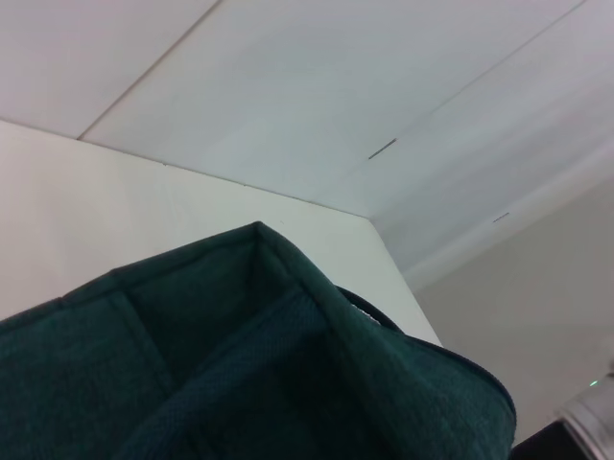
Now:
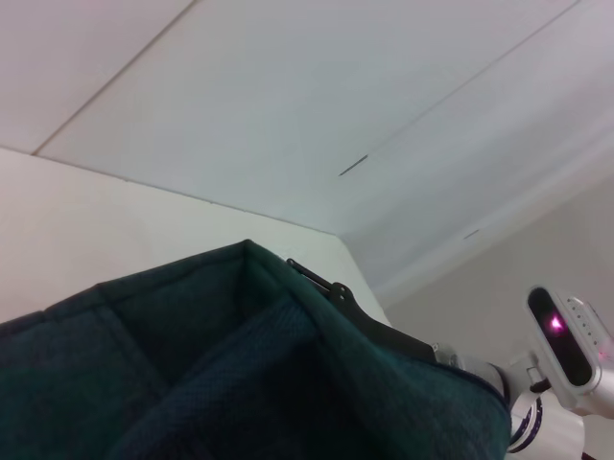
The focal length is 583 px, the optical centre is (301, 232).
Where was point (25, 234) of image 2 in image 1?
[72, 214]
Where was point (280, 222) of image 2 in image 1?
[310, 205]
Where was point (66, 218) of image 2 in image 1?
[109, 199]
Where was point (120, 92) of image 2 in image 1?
[159, 79]
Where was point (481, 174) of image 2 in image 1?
[512, 157]
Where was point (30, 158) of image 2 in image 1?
[74, 142]
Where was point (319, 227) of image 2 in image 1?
[349, 210]
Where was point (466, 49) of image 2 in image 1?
[497, 31]
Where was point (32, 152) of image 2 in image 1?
[77, 137]
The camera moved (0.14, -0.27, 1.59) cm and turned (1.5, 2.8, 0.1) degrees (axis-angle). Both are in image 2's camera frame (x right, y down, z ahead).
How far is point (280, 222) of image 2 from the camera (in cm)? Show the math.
Match in image 1: (310, 205)
Lens distortion: small
With the camera's turn undone = (310, 205) rotated by (-1.5, -2.8, -0.1) degrees = (281, 220)
Shift in y = 220 - 222 = -2 px, too small to triangulate
Depth ~ 78.2 cm
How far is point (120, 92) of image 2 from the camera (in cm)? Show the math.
Match in image 1: (159, 79)
Lens distortion: small
With the camera's turn undone = (159, 79) rotated by (-1.5, -2.8, -0.1) degrees = (129, 94)
Shift in x = 129 - 120 = 9 px, too small to triangulate
Depth ~ 43.1 cm
